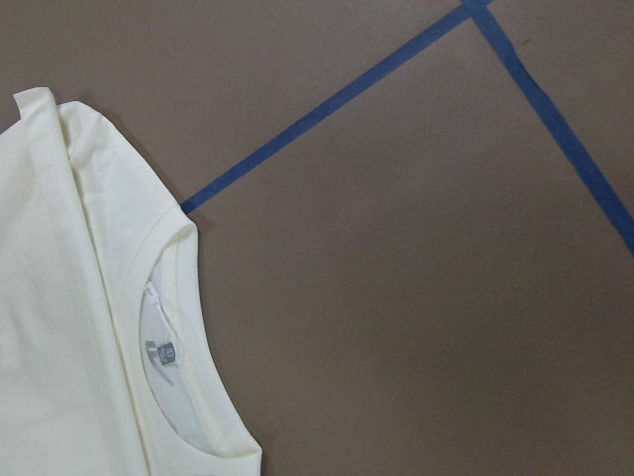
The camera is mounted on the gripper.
The spot at column 7, row 328 is how far from the camera (metres)?
Answer: It's roughly 0.40 m from the lens.
Judging by depth only, is the spot at column 223, row 384 nearer to the viewer than the spot at column 7, row 418?
Answer: Yes.
What's the distance to the spot at column 48, row 400 from the camera position (metres)?
Answer: I'd say 0.38 m.
